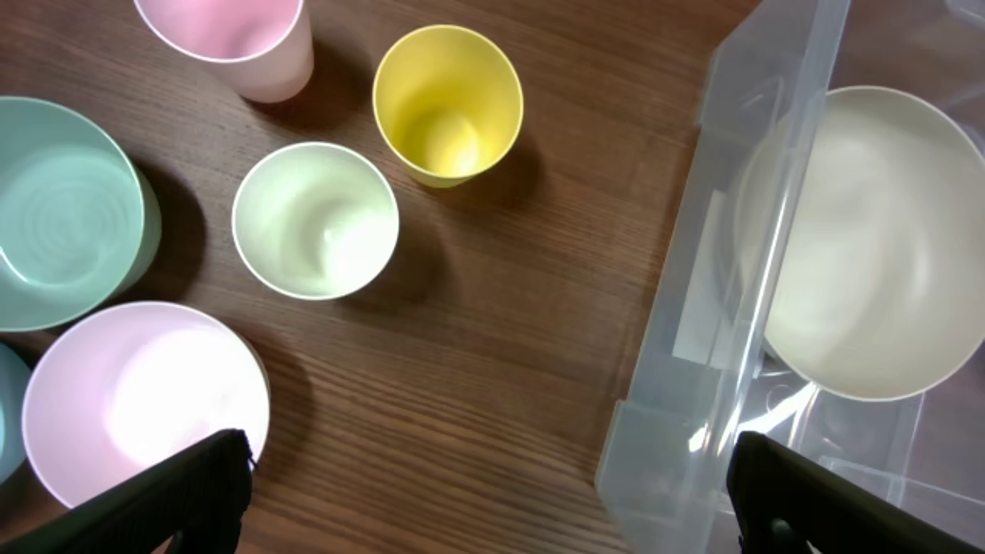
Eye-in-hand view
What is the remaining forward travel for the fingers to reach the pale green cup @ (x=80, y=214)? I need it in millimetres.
214 mm or so.
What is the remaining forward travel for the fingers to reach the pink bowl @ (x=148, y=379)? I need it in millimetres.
174 mm or so.
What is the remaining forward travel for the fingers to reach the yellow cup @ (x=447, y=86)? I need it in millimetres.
256 mm or so.
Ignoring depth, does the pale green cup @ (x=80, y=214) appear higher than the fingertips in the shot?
Yes.
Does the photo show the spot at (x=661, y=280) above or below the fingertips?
The spot at (x=661, y=280) appears above the fingertips in the photo.
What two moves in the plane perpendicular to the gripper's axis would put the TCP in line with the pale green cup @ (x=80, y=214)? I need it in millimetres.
You'd move 250 mm left and 25 mm down.
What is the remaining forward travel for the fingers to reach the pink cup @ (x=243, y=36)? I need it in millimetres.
280 mm or so.
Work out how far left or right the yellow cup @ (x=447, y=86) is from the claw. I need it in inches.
For the yellow cup @ (x=447, y=86): 1 in left.
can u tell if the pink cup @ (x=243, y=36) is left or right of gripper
Going by the photo, left.
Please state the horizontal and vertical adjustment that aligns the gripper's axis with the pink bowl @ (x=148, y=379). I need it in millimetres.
The gripper should go 211 mm left and 117 mm down.
